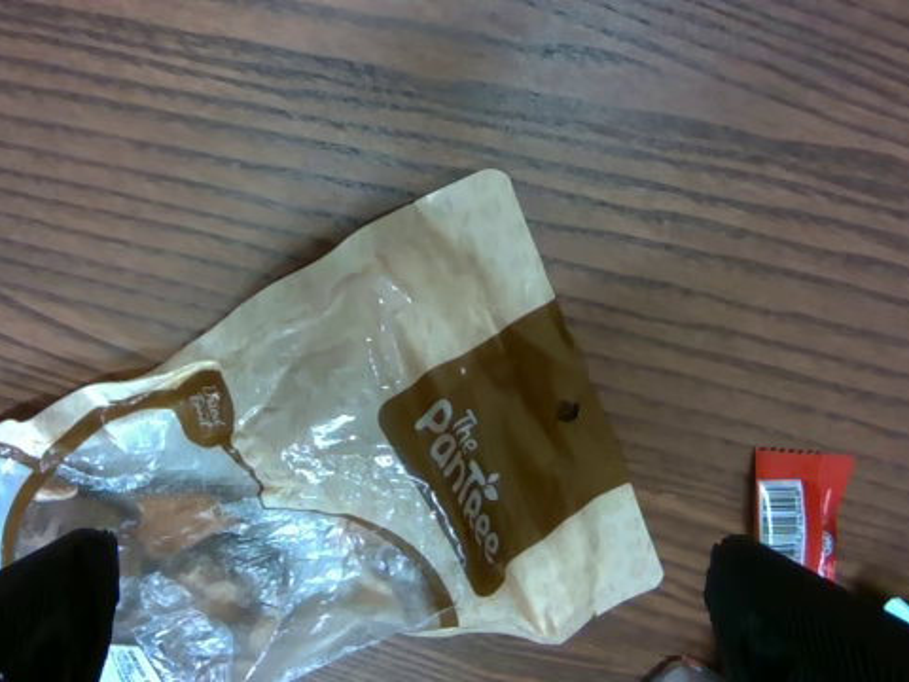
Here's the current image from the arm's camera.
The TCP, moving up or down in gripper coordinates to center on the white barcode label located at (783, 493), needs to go 2.2in down.
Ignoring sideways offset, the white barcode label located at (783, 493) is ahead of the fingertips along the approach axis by 3.5in.
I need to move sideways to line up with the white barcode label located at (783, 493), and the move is 4.7in right.
